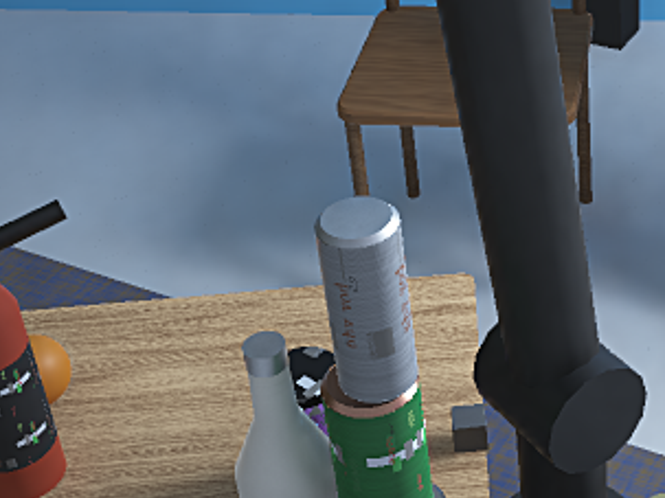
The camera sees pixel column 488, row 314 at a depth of 2.87 m.
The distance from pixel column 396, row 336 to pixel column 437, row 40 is 1.95 m.
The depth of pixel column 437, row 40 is 2.83 m.
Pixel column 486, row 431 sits 1.34 m from the camera.
